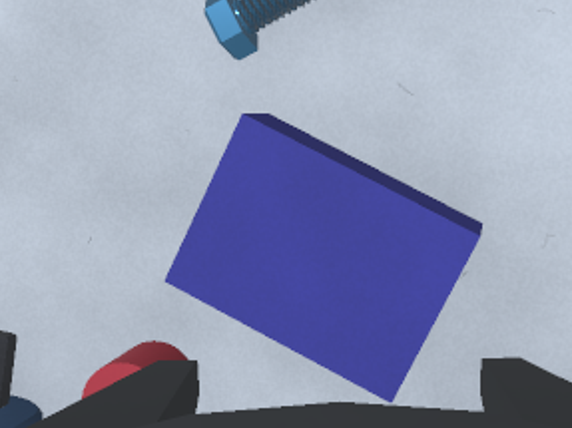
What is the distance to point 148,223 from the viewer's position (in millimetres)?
203

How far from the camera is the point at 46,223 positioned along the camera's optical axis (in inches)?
8.19

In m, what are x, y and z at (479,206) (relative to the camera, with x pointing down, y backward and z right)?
(-0.002, -0.186, 0.039)

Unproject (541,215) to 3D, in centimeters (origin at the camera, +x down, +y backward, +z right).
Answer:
(0.0, -18.3, 5.1)

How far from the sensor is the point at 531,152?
182 millimetres

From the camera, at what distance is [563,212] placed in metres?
0.18

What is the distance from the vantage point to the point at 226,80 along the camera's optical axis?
195 millimetres

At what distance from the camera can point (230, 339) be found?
20.1cm

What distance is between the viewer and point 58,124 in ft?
0.67

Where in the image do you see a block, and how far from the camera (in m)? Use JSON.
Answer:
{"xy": [323, 253], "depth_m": 0.174}

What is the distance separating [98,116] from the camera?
0.20 meters
